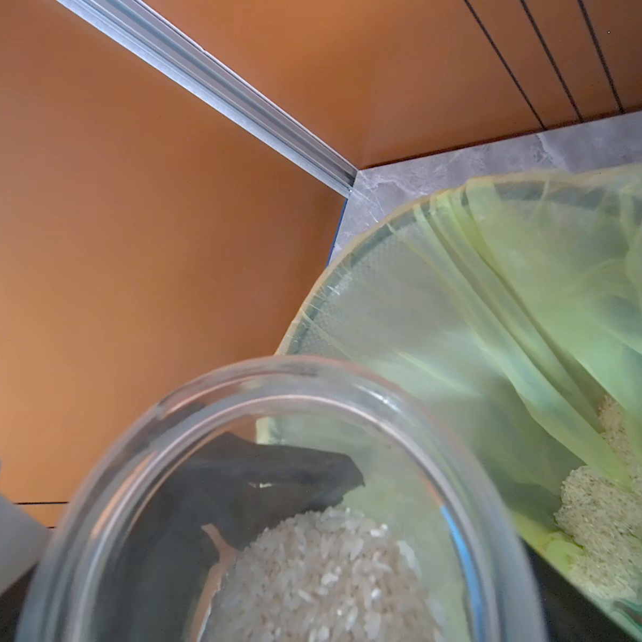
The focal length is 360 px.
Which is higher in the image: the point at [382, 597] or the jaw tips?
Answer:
the jaw tips
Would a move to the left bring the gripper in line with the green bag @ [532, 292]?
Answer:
no
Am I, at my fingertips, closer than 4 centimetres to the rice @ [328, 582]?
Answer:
yes
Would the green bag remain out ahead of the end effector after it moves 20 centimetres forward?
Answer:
no
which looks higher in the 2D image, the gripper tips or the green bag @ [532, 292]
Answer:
the green bag @ [532, 292]
